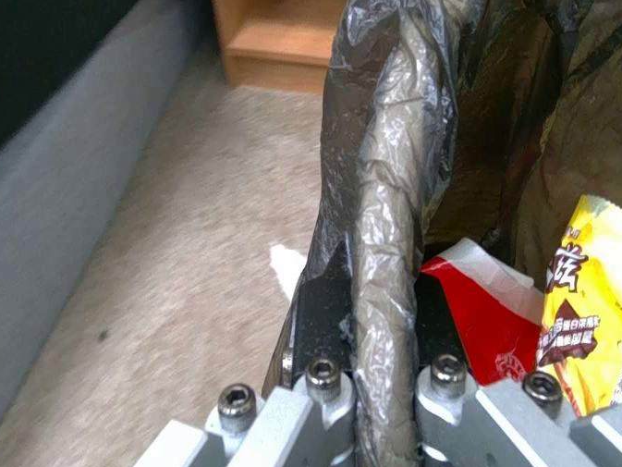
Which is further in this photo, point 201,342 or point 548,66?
point 201,342

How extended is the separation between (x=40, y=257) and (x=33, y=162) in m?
0.09

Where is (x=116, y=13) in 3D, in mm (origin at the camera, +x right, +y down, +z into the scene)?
(-259, -221, 610)

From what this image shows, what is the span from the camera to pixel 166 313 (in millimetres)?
579

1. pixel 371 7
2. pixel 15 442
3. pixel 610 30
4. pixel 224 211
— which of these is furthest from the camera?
pixel 224 211

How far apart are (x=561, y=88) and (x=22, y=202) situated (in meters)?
0.53

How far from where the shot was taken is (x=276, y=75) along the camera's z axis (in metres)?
0.82

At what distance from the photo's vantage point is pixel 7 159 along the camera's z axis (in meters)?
0.48

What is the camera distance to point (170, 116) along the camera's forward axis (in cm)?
77.9

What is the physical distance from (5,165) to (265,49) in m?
0.44

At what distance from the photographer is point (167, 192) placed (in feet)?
2.26

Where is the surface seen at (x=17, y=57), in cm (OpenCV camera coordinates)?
(-29.7, -13.3, 46.3)

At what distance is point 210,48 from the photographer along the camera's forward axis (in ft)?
2.89

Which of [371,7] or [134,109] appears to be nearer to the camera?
[371,7]

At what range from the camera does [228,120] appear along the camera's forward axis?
768 millimetres

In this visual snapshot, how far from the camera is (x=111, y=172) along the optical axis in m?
0.65

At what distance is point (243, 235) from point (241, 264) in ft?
0.13
